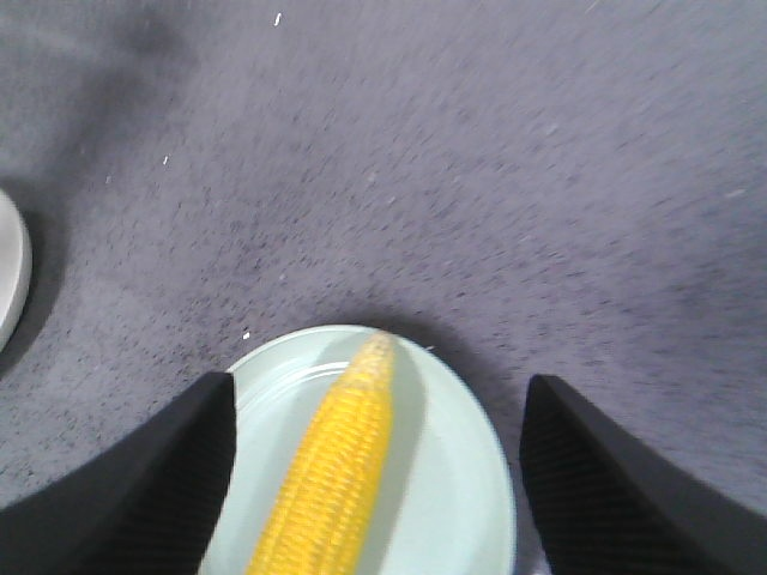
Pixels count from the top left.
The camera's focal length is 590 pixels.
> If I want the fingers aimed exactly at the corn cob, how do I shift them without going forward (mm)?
left 31 mm, down 144 mm
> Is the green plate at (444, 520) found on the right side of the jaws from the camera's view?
yes
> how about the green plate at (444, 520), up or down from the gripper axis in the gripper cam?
down
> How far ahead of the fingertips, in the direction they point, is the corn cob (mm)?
111 mm
